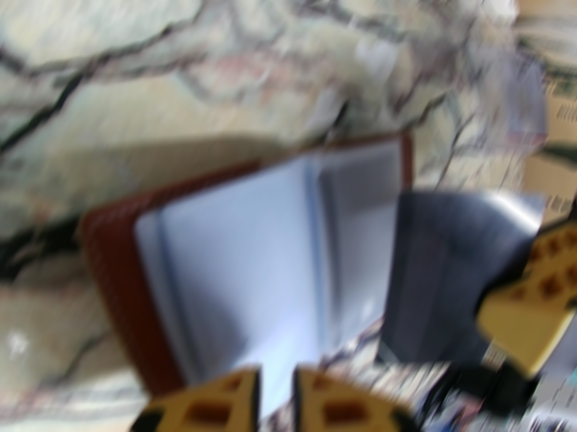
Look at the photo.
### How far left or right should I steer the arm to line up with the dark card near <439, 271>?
Right 0.060 m

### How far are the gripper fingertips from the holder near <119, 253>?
~0.055 m

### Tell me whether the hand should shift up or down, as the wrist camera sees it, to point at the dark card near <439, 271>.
Up

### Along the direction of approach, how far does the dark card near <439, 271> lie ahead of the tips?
~0.014 m

